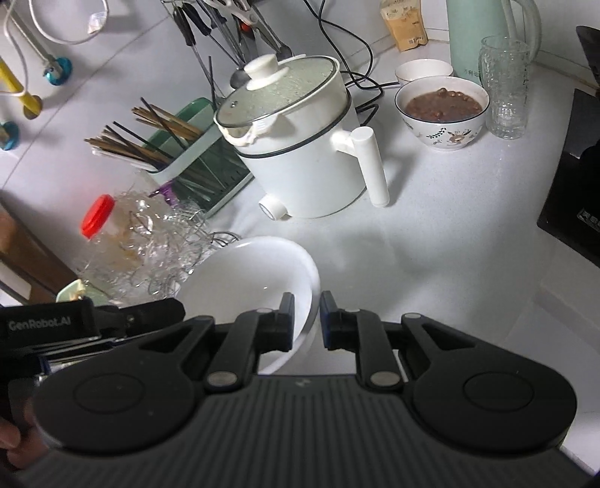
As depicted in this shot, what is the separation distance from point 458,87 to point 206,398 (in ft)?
1.661

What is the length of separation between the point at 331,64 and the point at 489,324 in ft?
1.119

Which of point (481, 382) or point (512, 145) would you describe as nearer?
point (481, 382)

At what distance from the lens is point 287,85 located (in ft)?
0.919

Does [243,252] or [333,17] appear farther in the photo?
[333,17]

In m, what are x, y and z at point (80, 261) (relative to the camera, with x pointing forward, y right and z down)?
(0.459, -0.489, 0.069)

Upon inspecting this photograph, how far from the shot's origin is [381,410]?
45 mm

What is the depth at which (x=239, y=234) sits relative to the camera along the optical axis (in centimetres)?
44.8

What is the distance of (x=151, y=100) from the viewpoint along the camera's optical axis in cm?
42.6

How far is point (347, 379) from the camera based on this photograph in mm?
56

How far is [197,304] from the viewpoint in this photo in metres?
0.179

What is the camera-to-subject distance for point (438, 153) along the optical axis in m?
0.384

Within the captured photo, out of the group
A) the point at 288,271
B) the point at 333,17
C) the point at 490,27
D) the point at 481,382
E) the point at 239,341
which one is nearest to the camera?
the point at 481,382

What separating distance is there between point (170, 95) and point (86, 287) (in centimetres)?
37.5

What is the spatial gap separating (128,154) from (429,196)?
45.7 cm

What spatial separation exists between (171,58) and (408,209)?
1.616ft

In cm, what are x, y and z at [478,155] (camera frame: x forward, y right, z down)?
(35.1, 26.6, -11.2)

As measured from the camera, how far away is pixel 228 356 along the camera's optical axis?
0.065m

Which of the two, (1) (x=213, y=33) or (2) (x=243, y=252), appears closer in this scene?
(2) (x=243, y=252)

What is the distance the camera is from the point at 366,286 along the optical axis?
31.1cm

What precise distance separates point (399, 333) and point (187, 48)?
565mm

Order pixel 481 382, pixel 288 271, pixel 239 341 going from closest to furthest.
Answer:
pixel 481 382, pixel 239 341, pixel 288 271

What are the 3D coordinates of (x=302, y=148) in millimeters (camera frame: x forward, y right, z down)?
(298, -1, -90)
